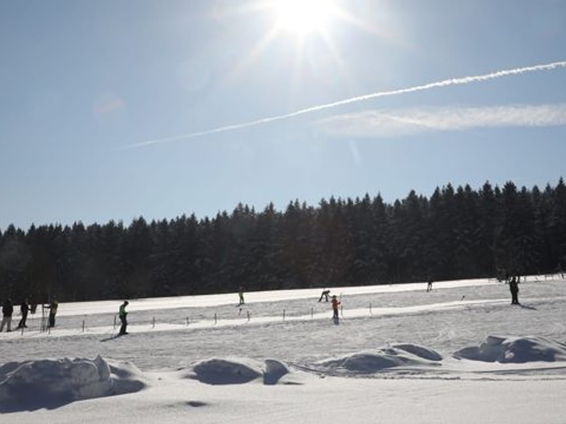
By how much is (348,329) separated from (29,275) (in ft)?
201

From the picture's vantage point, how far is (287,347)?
22233 millimetres

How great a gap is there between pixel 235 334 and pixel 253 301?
2326cm

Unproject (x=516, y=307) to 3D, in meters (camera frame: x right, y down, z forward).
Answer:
(13.88, 5.70, 32.85)

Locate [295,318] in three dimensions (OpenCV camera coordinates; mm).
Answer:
(771, 6546, 34405)

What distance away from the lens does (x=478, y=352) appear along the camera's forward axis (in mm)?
17446

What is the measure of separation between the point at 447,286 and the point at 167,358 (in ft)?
137

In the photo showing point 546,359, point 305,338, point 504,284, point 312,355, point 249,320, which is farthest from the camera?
point 504,284

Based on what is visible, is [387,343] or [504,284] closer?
[387,343]

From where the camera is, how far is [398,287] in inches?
2461

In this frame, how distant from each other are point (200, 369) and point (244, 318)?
22179 millimetres

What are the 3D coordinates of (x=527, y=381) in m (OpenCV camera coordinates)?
(5.75, 4.01, 13.01)

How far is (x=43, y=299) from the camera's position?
77639 millimetres

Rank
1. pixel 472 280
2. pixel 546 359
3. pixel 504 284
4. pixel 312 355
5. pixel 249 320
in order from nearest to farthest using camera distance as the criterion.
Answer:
pixel 546 359, pixel 312 355, pixel 249 320, pixel 504 284, pixel 472 280

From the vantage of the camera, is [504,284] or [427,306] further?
[504,284]

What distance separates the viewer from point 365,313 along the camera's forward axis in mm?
35397

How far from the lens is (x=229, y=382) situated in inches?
544

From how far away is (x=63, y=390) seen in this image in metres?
12.1

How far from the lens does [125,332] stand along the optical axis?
99.7 feet

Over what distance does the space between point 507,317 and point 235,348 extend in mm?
14712

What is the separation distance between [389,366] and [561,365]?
15.3 feet

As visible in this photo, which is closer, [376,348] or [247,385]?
[247,385]

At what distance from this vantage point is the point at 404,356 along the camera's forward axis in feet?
54.4
